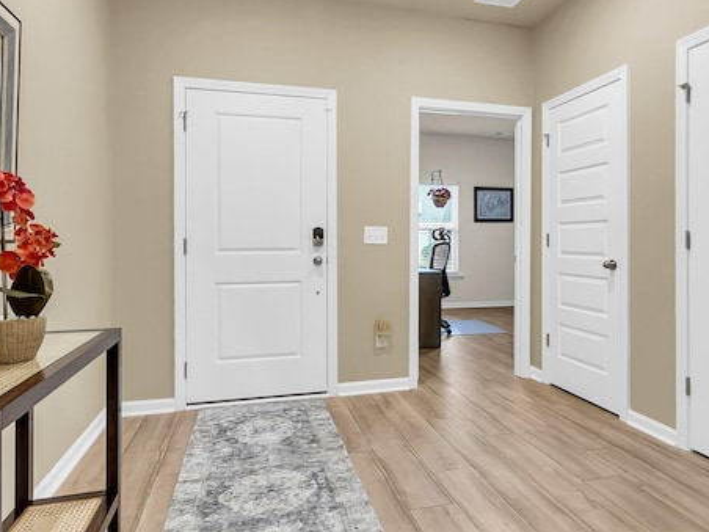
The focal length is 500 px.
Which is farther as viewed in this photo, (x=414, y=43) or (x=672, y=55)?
(x=414, y=43)

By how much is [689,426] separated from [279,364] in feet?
7.98

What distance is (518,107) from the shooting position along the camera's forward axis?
3793 mm

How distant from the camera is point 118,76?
10.4 feet

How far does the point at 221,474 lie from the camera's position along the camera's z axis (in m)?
2.43

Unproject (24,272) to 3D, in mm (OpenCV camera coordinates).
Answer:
(-938, 14, 1491)

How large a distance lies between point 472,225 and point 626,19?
5.25 metres

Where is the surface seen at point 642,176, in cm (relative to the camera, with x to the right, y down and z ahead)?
(166, -52, 275)

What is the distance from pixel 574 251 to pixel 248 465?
2447mm

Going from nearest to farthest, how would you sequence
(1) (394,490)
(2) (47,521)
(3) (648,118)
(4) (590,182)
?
(2) (47,521) → (1) (394,490) → (3) (648,118) → (4) (590,182)

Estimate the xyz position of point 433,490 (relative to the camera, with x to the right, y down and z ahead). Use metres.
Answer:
(0.35, 0.98, 2.23)

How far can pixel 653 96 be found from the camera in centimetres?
266

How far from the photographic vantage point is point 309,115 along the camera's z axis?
341cm

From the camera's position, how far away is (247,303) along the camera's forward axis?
3396 mm

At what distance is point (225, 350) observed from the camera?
3.40 meters

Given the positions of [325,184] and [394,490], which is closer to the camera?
[394,490]

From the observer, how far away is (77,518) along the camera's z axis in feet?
5.54

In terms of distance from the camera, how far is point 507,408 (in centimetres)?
325

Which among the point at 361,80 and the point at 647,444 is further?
the point at 361,80

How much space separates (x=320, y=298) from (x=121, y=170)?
1.51 metres

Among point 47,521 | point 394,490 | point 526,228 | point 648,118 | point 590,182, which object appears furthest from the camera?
point 526,228

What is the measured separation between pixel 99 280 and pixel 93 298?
167 mm

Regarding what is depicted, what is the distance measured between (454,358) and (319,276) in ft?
6.12
